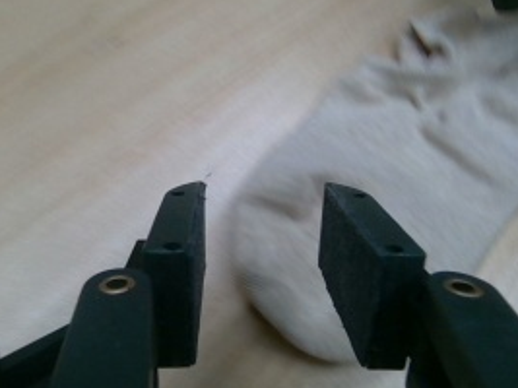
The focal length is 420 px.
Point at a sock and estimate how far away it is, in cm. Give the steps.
Pixel: (433, 130)
Opposite edges: (325, 98), (486, 251)
Span in pixels = √((486 − 325)² + (251 − 98)²) = 222 px
Physical span ≈ 8.2 cm
Distance = focal length × physical span / span in pixels = 420 × 8.2 / 222 = 15.5 cm
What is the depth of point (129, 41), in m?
0.194
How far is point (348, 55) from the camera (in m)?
0.192
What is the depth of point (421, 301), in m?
0.070
